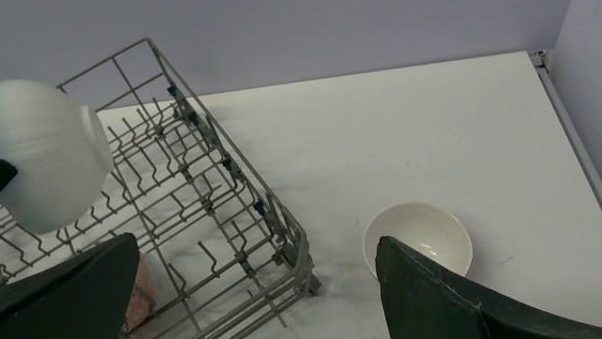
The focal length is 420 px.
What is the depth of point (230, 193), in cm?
59.9
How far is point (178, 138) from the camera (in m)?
0.686
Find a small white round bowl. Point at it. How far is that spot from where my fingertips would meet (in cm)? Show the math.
Where the fingertips would meet: pixel (254, 245), depth ≈ 14.9 cm
Small white round bowl: pixel (417, 239), depth ≈ 50.5 cm
Forward = object depth − fingertip depth = 50.5 − 14.9 = 35.6 cm
Right of the fingertips ≈ 18.4 cm
Down from the fingertips ≈ 3.7 cm
Straight-line distance = √(forward² + right² + down²) = √(35.6² + 18.4² + 3.7²) = 40.2 cm
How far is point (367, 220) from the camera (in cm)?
56.2
